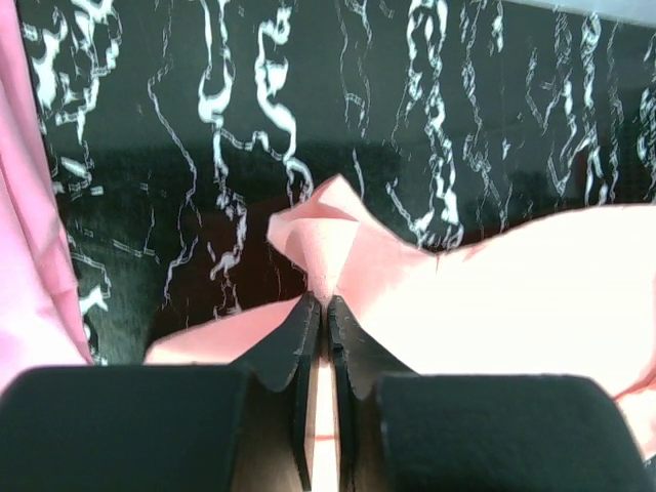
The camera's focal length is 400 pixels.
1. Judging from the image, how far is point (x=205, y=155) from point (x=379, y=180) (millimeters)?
131 mm
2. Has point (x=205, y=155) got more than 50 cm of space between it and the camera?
no
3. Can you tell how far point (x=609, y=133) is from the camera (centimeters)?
43.2 cm
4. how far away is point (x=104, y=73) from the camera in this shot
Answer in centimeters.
22.5 cm
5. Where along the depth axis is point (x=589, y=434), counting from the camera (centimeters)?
3.0 cm
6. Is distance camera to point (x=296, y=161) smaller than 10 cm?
no
